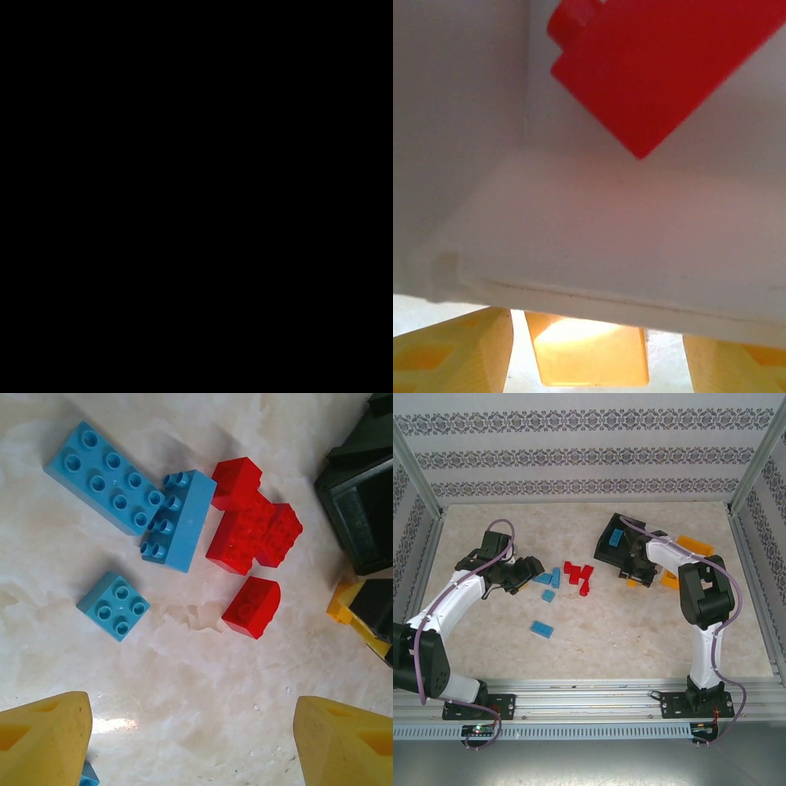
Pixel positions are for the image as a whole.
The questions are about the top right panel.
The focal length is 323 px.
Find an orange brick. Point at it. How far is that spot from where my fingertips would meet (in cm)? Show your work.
Where the fingertips would meet: pixel (598, 321), depth ≈ 9.3 cm
Orange brick: pixel (589, 360), depth ≈ 8.9 cm
Ahead = object depth − fingertip depth = 8.9 − 9.3 = -0.4 cm
Right of the fingertips ≈ -0.3 cm
Down from the fingertips ≈ 0.9 cm
Distance = √(ahead² + right² + down²) = √((-0.4)² + (-0.3)² + 0.9²) = 1.0 cm
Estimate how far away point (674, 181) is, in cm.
8.1
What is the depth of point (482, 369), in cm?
7.1
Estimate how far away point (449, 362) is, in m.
0.062
